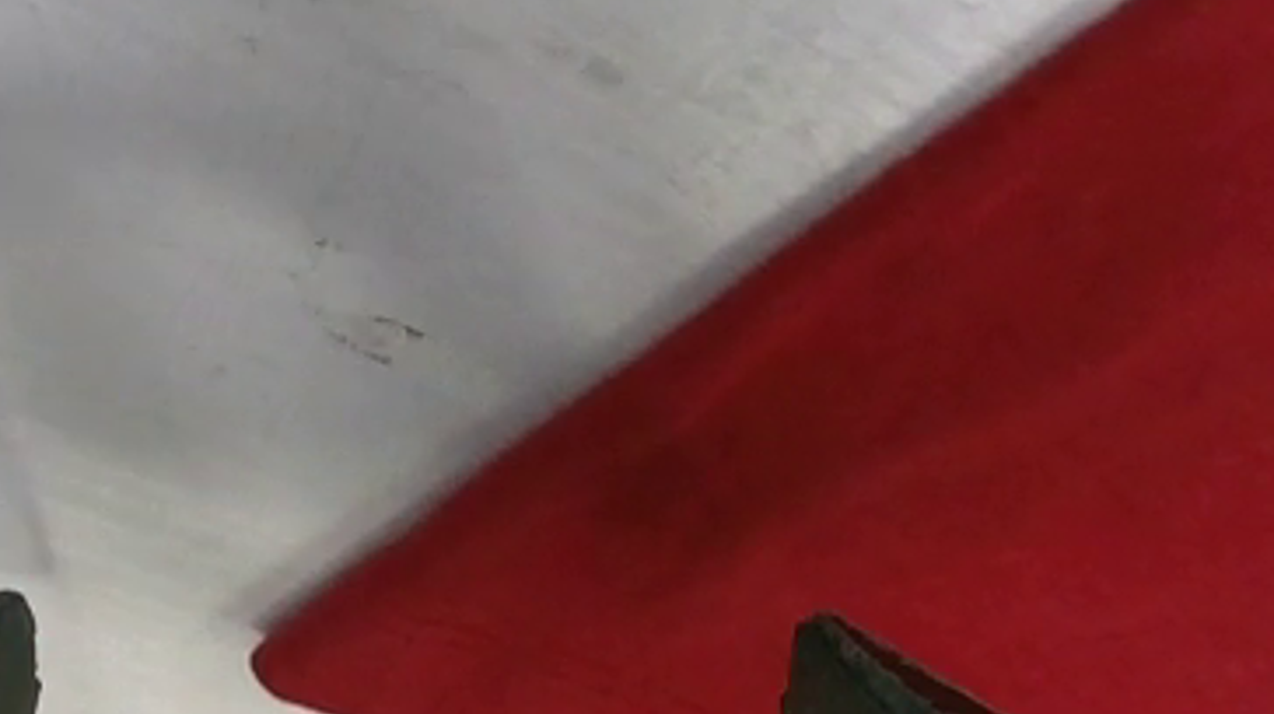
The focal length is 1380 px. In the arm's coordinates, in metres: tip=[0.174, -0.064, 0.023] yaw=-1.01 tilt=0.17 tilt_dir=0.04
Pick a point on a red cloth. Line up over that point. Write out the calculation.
Red cloth: at (1160, 407)
Where the gripper would land: (397, 572)
Gap right in the image ~ 0.082 m
Gap up in the image ~ 0.020 m
Image right, in the arm's axes = (cos(yaw), sin(yaw)) = (cos(-1.01), sin(-1.01)) = (0.532, -0.847)
Image up, in the arm's axes = (-sin(yaw), cos(yaw)) = (0.847, 0.532)
Move = gap right * image right + gap up * image up = 0.082 * (0.532, -0.847) + 0.020 * (0.847, 0.532) = (0.061, -0.059) m
Goal = tip + move = (0.174, -0.064) + (0.061, -0.059) = (0.235, -0.123) m
Distance to move = sqrt(0.061**2 + (-0.059)**2) = 0.085 m
Lined up already (within 0.02 m)? 0.085 >= 0.02, so no
